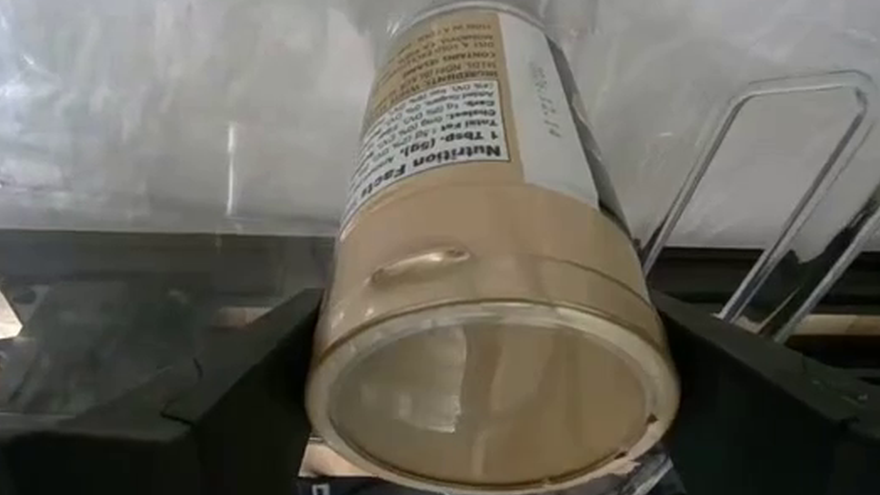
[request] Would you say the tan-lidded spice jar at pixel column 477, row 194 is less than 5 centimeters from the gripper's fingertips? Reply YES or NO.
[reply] YES
